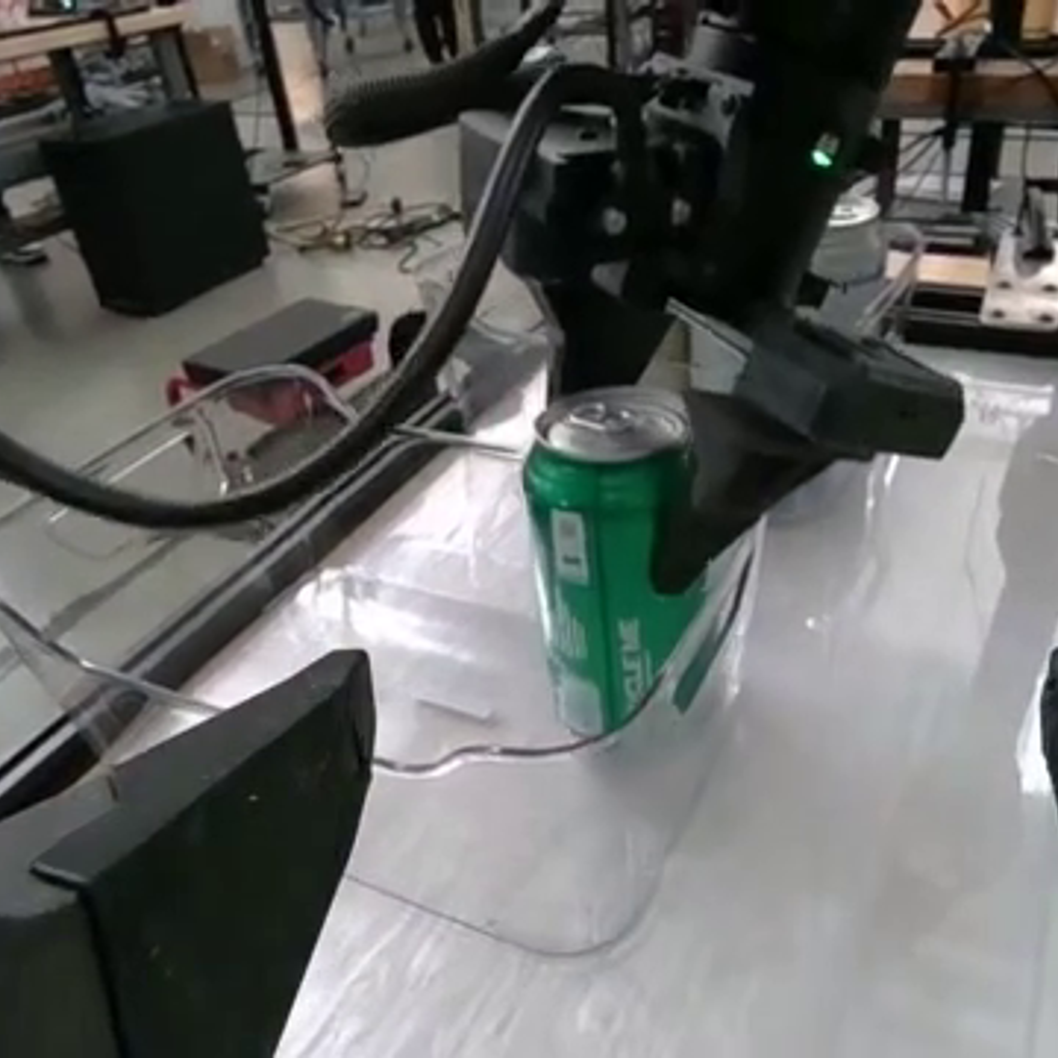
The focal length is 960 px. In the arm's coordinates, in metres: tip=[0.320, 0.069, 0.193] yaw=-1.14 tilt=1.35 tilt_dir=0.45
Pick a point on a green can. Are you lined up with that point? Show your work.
Green can: pixel (618, 568)
Spot straight below the gripper: below the image
Gap right in the image ≈ -0.020 m
Gap up in the image ≈ 0.158 m
Image right, in the arm's axes = (cos(yaw), sin(yaw)) = (cos(-1.14), sin(-1.14)) = (0.418, -0.909)
Image up, in the arm's axes = (-sin(yaw), cos(yaw)) = (0.909, 0.418)
Move = gap right * image right + gap up * image up = -0.020 * (0.418, -0.909) + 0.158 * (0.909, 0.418) = (0.135, 0.084) m
New position = tip + move = (0.320, 0.069) + (0.135, 0.084) = (0.455, 0.153) m
Length of the move = sqrt(0.135^2 + 0.084^2) = 0.159 m
Lined up (within 0.02 m)? 0.159 >= 0.02, so no
